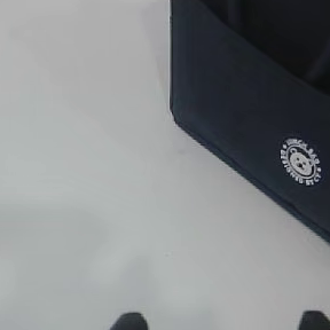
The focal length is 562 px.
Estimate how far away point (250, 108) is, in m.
0.38
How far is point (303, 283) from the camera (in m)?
0.40
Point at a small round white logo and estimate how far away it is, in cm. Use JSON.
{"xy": [301, 163], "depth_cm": 37.2}
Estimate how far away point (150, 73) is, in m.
0.56
